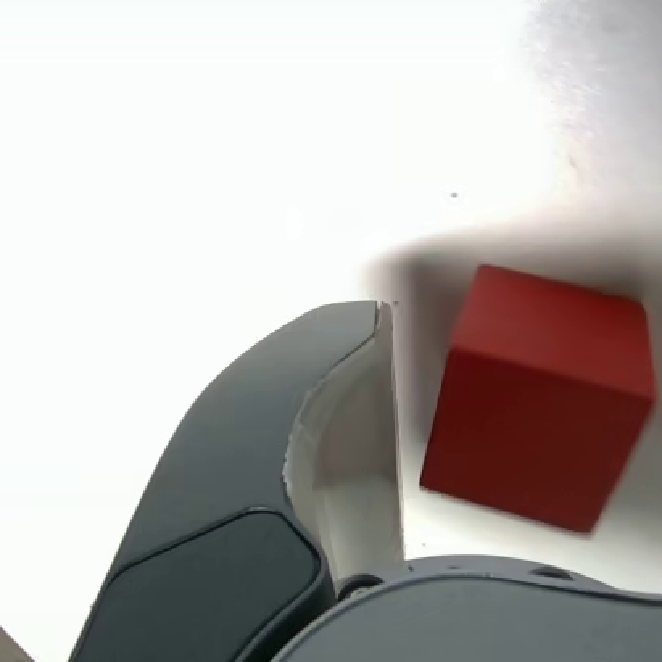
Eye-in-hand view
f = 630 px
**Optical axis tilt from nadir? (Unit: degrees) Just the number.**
37

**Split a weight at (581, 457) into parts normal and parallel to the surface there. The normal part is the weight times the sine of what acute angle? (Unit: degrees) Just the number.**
75

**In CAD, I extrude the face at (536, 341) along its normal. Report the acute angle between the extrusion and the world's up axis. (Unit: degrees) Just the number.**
89

